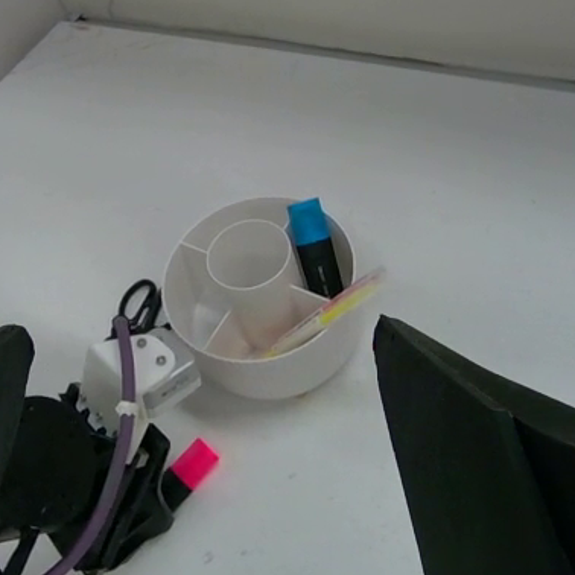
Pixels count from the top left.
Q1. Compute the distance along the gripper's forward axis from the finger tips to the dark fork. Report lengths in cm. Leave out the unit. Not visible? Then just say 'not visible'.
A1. not visible

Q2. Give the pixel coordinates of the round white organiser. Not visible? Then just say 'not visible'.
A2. (256, 371)

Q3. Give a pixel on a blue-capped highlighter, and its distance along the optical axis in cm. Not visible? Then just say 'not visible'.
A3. (311, 239), 45.7 centimetres

